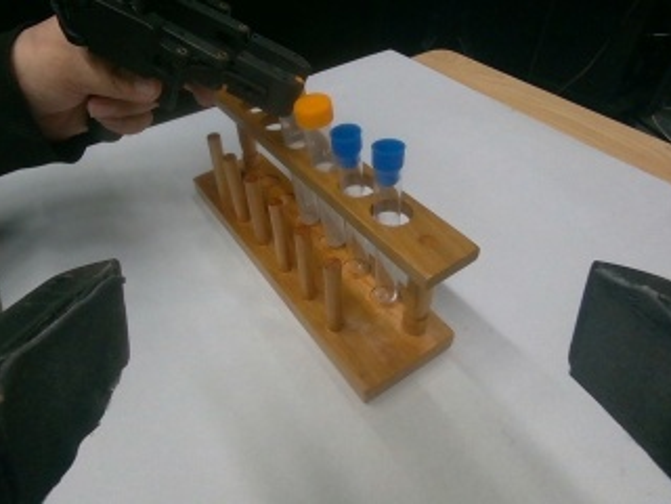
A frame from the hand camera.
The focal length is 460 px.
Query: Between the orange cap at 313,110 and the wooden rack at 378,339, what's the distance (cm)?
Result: roughly 13.6 cm
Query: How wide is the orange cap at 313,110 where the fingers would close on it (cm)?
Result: roughly 2.0 cm
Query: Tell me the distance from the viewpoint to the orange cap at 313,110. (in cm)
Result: roughly 24.5 cm
